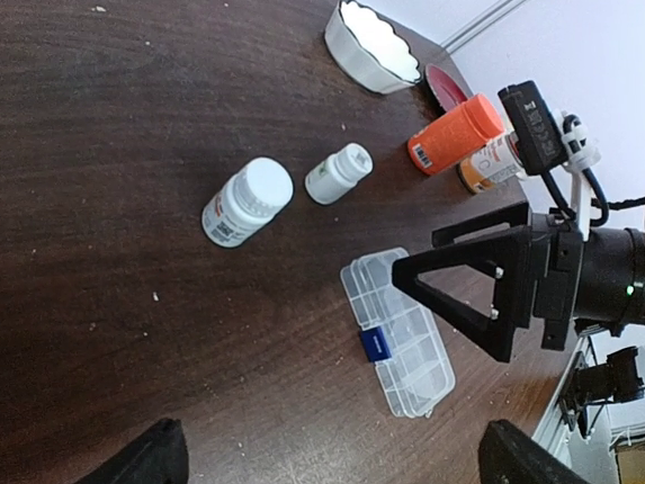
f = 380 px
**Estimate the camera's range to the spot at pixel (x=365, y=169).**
About 10.6 in.

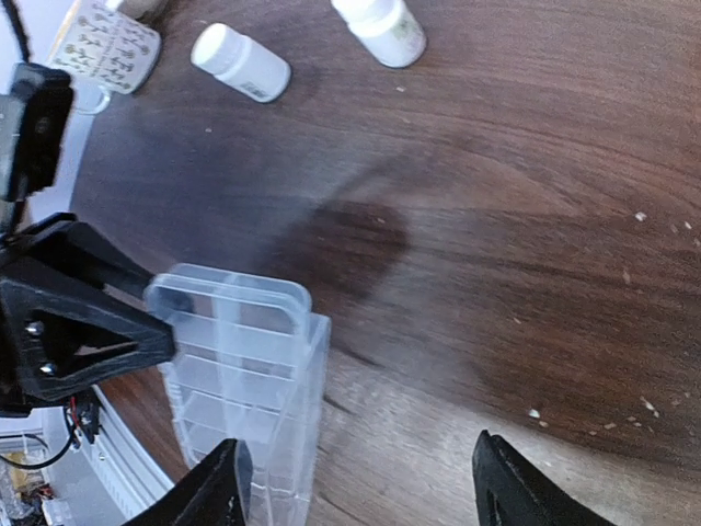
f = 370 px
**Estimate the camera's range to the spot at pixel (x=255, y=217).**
About 8.7 in.

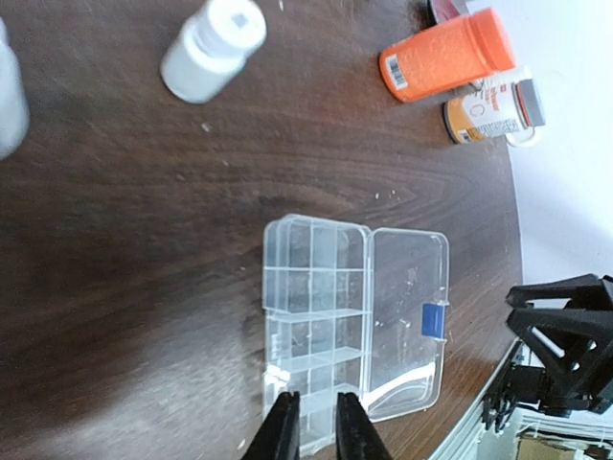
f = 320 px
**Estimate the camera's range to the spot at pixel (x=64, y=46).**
About 3.7 in.

